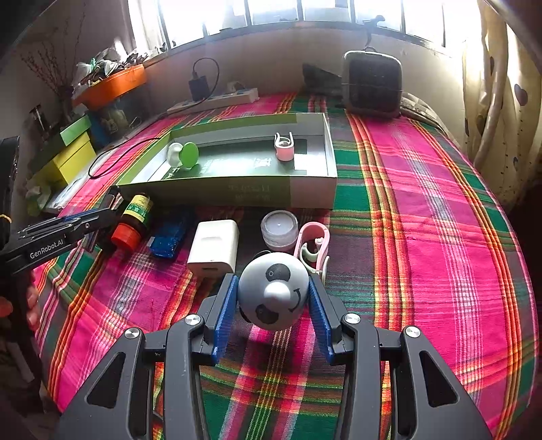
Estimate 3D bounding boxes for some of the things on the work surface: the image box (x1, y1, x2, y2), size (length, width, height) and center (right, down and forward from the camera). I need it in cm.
blue plastic object: [212, 276, 239, 363]; [4.9, 0.4, 5.2]; [-1.8, 5.1, 9.8] cm
blue plastic object: [308, 279, 335, 365]; [4.3, 0.5, 4.8]; [2.3, 5.2, 9.3] cm

